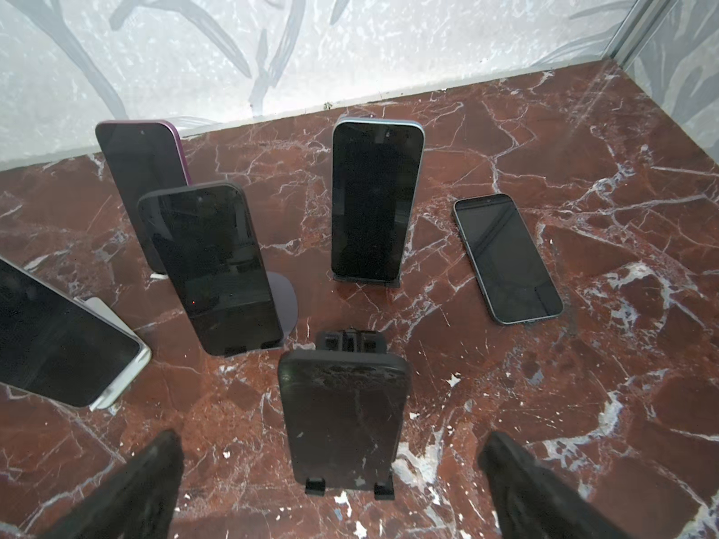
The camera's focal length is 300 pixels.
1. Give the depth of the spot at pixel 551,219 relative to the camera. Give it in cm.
38.6 cm
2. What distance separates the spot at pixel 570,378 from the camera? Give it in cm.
30.4 cm
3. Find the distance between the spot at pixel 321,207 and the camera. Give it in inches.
15.2 in
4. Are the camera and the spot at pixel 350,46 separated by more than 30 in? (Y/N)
N
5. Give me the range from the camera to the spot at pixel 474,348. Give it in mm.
313 mm
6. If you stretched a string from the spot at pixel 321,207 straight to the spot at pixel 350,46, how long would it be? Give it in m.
0.243 m
